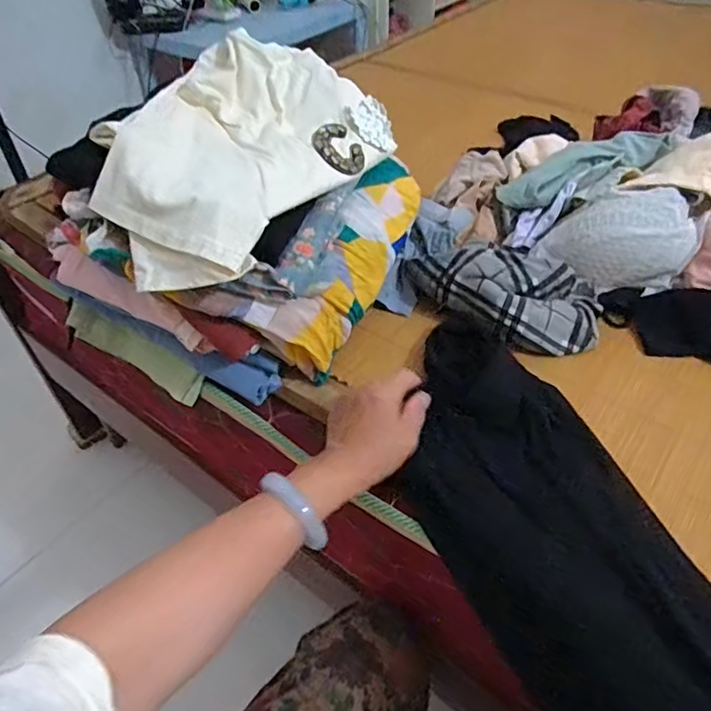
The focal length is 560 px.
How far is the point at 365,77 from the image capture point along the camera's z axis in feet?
4.572

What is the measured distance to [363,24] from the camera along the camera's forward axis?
240.4 centimetres

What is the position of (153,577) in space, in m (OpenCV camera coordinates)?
(-0.131, 0.144, 0.361)

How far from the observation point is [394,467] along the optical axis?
0.465 metres

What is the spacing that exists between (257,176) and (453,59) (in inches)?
50.39

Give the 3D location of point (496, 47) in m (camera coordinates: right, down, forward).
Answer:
(0.401, -0.880, 1.587)

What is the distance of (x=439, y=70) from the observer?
4.965 feet

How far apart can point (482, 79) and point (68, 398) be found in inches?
53.65

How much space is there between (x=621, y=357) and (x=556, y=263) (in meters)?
0.124

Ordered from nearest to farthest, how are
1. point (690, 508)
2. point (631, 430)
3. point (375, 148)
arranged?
point (690, 508)
point (631, 430)
point (375, 148)

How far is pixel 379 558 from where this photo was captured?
0.560m

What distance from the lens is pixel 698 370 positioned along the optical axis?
59.7 cm

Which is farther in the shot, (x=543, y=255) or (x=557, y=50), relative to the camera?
(x=557, y=50)

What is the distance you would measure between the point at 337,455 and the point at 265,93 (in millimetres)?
400

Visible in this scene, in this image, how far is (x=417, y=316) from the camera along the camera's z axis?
0.675m

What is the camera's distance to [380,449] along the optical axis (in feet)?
1.507

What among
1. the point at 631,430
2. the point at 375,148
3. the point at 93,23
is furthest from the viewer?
the point at 93,23

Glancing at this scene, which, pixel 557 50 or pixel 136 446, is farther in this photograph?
pixel 557 50

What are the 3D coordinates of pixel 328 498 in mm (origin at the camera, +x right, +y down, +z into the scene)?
(-21, 112, 436)

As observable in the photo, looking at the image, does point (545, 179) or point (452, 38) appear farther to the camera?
point (452, 38)

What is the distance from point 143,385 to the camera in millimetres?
781

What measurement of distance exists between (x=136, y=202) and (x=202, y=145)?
3.58 inches

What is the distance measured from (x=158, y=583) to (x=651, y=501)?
0.406 metres
